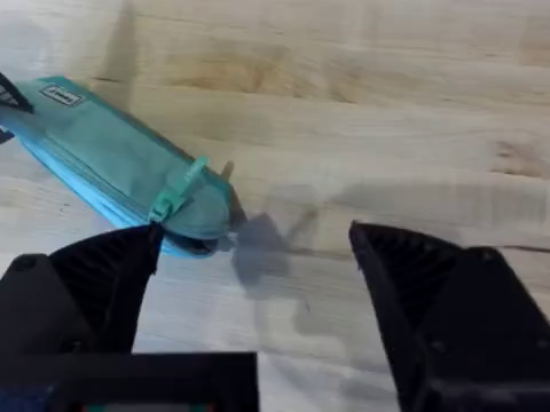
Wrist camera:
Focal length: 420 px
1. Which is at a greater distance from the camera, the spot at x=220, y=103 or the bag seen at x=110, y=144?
the spot at x=220, y=103
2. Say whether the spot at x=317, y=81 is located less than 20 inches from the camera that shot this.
yes
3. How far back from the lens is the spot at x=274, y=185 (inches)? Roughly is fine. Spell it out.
fifteen inches
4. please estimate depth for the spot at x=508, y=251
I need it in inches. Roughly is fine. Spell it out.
fourteen inches
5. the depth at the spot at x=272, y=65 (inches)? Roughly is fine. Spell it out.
fifteen inches
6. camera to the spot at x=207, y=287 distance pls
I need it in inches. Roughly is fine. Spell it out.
fifteen inches
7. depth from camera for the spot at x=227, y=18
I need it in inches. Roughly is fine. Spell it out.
fifteen inches
